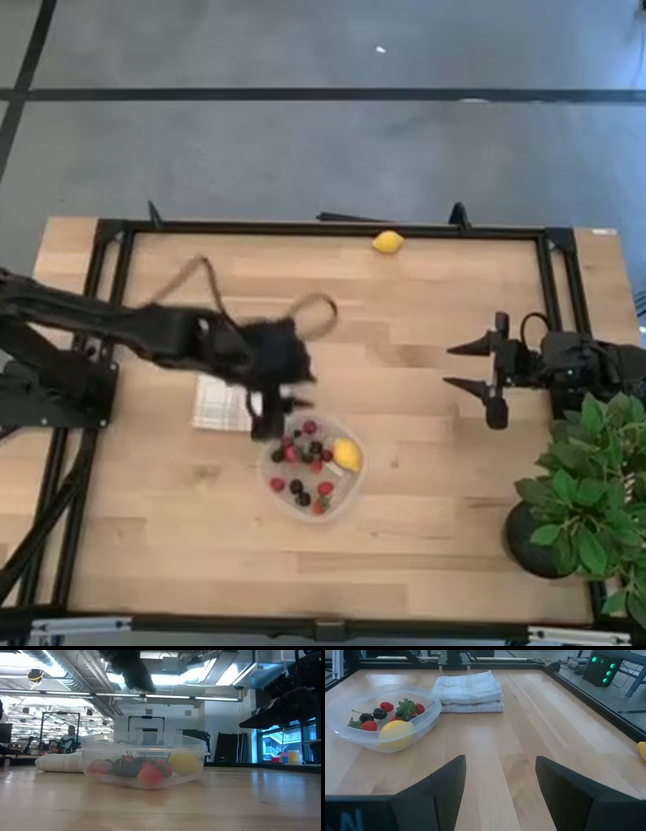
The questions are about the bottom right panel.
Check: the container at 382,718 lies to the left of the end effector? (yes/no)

Yes

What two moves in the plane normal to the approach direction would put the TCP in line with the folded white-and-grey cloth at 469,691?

Approximately 47 mm to the left and 27 mm up.

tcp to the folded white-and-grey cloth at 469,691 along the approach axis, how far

About 300 mm.

